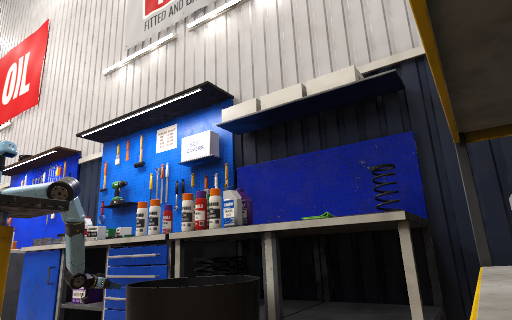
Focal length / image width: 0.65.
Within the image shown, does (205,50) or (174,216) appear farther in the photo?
(205,50)

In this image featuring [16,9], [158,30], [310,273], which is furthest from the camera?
[16,9]

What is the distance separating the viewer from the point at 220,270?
1.98 m

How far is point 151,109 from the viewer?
8.953 ft

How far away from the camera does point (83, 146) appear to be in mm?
3788

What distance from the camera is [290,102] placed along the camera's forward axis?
2.03m

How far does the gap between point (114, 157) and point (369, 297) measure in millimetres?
2661

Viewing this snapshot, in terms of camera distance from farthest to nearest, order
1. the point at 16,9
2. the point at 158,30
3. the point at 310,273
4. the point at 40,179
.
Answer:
the point at 16,9, the point at 40,179, the point at 158,30, the point at 310,273

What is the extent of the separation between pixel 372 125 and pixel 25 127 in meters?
4.88

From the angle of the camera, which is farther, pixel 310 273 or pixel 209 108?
pixel 209 108

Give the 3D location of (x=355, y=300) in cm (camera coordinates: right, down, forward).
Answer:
(54.8, 77.4, 184.5)

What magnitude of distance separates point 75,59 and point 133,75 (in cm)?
141.2

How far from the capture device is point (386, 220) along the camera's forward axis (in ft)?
3.98

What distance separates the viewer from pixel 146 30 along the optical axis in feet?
11.53

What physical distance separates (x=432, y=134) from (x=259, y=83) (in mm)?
1259

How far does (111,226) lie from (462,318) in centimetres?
281.7

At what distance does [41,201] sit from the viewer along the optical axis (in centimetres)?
94.2

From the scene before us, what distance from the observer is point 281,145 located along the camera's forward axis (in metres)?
2.32

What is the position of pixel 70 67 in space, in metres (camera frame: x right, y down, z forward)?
(-2.437, -1.215, 4.397)

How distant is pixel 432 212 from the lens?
1.72 metres

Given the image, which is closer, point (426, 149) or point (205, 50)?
point (426, 149)

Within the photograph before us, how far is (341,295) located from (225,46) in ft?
6.87

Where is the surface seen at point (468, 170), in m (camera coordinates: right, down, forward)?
(0.743, 0.037, 1.170)
